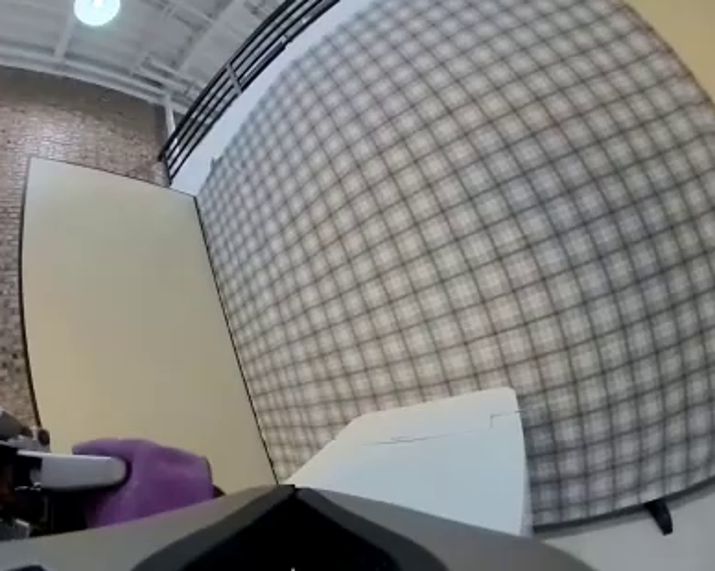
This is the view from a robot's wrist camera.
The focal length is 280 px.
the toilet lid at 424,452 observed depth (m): 0.410
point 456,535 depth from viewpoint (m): 0.054
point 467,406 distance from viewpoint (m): 0.549
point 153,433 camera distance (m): 0.711
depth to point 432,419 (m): 0.540
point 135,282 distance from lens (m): 0.925
